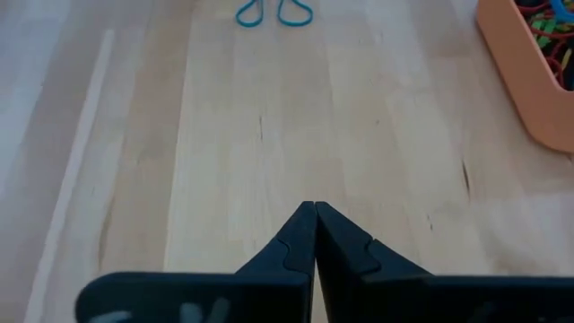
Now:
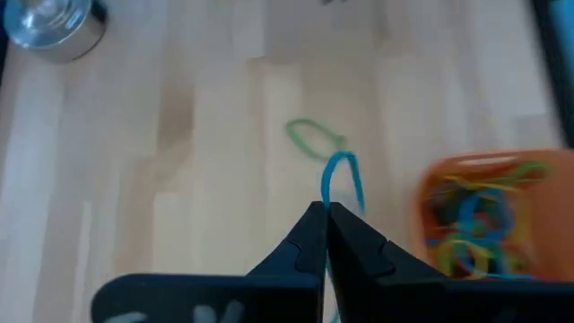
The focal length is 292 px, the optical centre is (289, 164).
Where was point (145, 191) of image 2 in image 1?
[189, 22]
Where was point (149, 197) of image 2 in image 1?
[193, 27]
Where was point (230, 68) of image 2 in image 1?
out of view
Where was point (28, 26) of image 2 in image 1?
out of view
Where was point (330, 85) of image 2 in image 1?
out of view
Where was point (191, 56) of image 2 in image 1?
out of view
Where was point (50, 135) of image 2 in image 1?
out of view
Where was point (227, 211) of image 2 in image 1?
[284, 33]
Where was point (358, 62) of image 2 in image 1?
out of view
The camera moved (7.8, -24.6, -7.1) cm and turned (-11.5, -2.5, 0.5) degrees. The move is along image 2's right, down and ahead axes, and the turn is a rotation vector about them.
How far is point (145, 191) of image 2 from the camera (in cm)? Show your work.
In image 1: (189, 22)
Lens distortion: small
With the camera's turn undone = (189, 22) rotated by (11.5, 2.5, -0.5) degrees = (189, -56)
Shift in y = -56 - 191 = -247 px
Pixels from centre = -56 - 164 = -220 px
Depth = (focal length × move down - pixels from centre × move ahead) / shift = (292 × (-24.6) - (-220) × (-7.1)) / (-247) = (-7183.2 - 1562) / (-247) = -8745.2 / (-247) = 35.4 cm
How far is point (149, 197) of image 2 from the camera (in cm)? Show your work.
In image 1: (193, 27)
Lens distortion: small
With the camera's turn undone = (193, 27) rotated by (11.5, 2.5, -0.5) degrees = (194, -49)
Shift in y = -49 - 197 = -246 px
Pixels from centre = -49 - 164 = -213 px
Depth = (focal length × move down - pixels from centre × move ahead) / shift = (292 × (-24.6) - (-213) × (-7.1)) / (-246) = (-7183.2 - 1512.3) / (-246) = -8695.5 / (-246) = 35.3 cm
